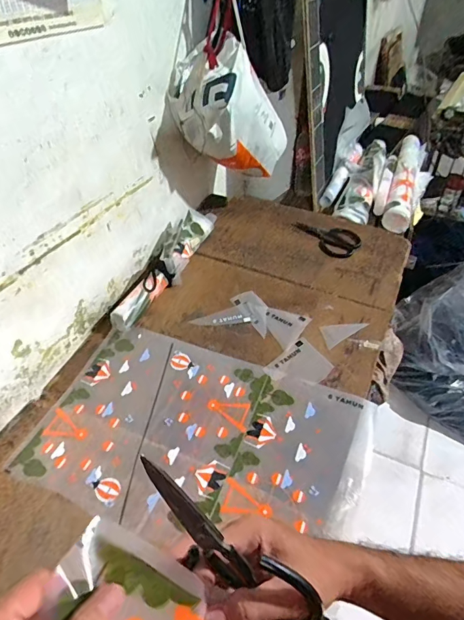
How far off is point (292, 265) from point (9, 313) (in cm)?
63.8

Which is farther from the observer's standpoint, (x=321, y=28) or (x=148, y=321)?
(x=321, y=28)

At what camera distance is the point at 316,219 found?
120.4cm

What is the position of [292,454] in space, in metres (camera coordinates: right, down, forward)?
(0.110, 0.260, 0.750)

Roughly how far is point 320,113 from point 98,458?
112.8cm

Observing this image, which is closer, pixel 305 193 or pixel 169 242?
pixel 169 242

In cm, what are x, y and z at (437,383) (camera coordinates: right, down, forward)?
(79.1, 28.4, 159.4)

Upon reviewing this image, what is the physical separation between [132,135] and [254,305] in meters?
0.46

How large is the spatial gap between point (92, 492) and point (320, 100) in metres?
1.20

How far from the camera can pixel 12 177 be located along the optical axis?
0.65 metres

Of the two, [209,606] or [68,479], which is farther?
[68,479]

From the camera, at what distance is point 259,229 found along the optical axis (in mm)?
1170

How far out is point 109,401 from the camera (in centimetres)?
83.2

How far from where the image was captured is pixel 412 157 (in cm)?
149.5

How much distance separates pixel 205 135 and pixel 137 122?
6.18 inches

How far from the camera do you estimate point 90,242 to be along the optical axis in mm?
862

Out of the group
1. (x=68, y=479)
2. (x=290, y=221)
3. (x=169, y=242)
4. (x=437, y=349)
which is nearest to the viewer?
(x=68, y=479)

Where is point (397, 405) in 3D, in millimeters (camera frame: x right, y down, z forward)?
(677, 388, 1695)

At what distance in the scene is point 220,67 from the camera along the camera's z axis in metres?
0.91

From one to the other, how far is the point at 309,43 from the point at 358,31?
567 mm

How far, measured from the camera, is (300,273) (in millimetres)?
1036

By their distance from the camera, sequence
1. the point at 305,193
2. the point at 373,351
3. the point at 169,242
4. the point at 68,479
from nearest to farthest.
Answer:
1. the point at 68,479
2. the point at 373,351
3. the point at 169,242
4. the point at 305,193

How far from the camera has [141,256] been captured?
105.3 cm
